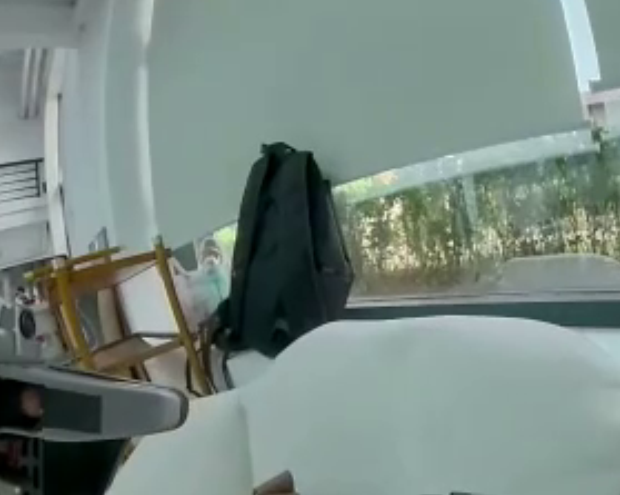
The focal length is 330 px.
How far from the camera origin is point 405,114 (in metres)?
0.660

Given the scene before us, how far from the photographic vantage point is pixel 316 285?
73.1cm

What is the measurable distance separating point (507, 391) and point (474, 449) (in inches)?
2.24

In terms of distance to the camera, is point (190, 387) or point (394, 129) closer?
point (394, 129)

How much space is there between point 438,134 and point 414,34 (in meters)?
0.216

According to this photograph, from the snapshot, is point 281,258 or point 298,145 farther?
point 298,145

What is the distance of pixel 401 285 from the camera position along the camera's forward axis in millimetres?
925

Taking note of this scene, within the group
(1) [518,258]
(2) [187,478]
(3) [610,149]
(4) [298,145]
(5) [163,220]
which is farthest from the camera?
(5) [163,220]

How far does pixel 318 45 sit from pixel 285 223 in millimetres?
432

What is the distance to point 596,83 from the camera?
0.364m

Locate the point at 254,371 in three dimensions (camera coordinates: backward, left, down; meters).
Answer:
(-0.792, 0.142, 0.283)

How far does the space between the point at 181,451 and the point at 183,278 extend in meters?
0.873

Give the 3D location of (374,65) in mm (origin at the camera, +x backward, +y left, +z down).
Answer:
(-699, -110, -390)

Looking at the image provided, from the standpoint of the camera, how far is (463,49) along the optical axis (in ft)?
1.814

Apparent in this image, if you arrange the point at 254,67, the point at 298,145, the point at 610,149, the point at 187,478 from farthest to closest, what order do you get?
the point at 254,67 → the point at 298,145 → the point at 610,149 → the point at 187,478

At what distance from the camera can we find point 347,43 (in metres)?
0.744

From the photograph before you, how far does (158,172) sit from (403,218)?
1.182m

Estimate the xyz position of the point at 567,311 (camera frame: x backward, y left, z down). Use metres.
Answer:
(-0.471, -0.456, 0.102)

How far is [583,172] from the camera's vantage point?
1.814ft

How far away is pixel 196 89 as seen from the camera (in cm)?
127.9

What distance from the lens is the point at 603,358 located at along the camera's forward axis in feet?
0.596

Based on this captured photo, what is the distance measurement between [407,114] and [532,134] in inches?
9.87

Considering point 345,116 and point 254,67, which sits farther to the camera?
point 254,67
